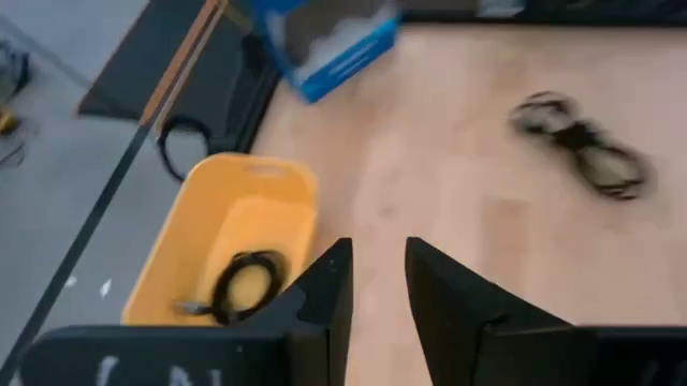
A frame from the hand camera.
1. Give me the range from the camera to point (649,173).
0.375 m
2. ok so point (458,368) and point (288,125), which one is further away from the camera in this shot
Point (288,125)
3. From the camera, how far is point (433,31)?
0.517 m
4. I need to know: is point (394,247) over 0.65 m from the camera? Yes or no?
No
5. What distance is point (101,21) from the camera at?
2.156 m
